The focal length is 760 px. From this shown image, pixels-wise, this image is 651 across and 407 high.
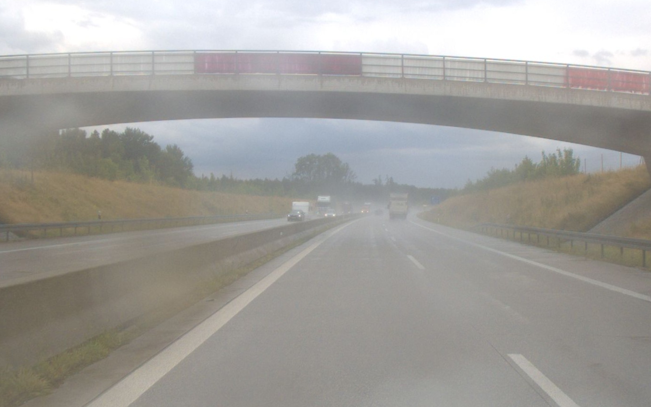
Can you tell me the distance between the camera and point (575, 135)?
37970 mm

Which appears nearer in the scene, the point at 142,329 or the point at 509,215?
the point at 142,329

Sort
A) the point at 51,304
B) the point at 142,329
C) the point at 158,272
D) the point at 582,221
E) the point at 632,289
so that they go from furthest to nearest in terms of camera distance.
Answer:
the point at 582,221
the point at 632,289
the point at 158,272
the point at 142,329
the point at 51,304

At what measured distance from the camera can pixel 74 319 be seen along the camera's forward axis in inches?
340

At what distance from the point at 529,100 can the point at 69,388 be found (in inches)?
1269

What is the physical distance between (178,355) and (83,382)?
4.28 ft

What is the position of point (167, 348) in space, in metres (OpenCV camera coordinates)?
(-1.68, 1.47, 8.26)

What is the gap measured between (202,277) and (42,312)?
267 inches

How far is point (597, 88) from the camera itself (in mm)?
35858

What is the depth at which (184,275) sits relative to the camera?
13541 millimetres

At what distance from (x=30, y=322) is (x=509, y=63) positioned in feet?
105

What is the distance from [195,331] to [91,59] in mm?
30250

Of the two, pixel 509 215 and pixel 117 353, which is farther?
pixel 509 215

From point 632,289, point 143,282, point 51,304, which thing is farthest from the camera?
point 632,289

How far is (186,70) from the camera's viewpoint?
121ft

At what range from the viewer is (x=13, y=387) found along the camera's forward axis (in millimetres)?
6071

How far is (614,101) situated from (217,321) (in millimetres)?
29992

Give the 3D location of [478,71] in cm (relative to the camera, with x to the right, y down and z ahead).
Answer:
(735, -602, 3624)

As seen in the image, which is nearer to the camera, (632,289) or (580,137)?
(632,289)

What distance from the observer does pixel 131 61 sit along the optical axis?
1458 inches

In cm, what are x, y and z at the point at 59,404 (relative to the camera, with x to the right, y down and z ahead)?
(-204, 148, 604)

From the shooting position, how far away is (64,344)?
7664 mm

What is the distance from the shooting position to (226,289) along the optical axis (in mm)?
14867
